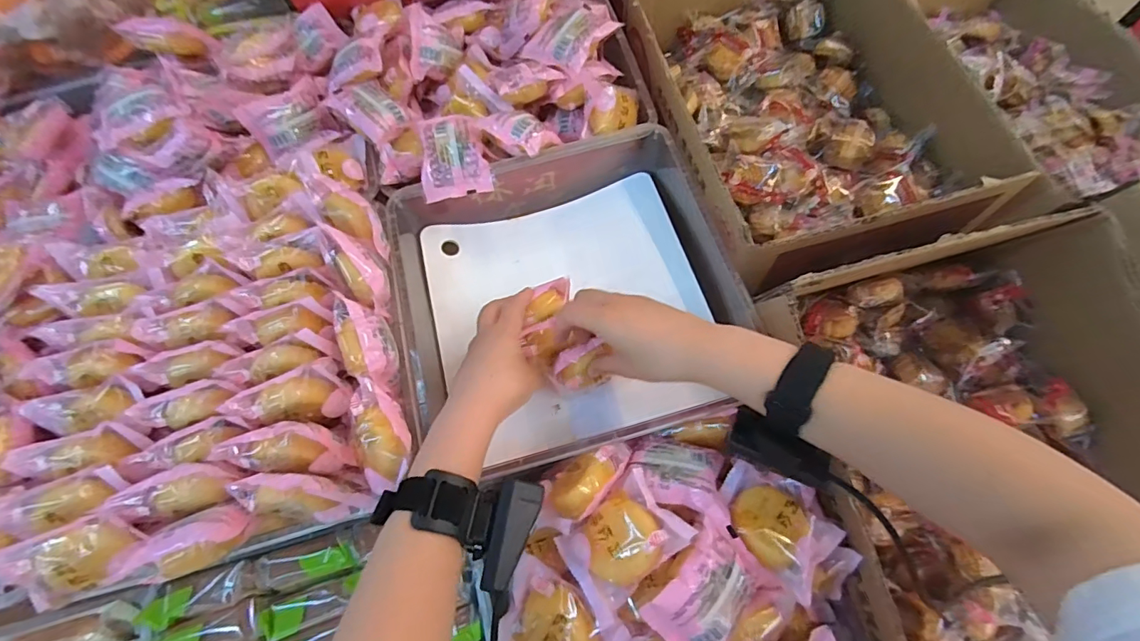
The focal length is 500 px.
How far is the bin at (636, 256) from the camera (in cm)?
50.2
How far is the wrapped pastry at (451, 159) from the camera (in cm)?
50.8
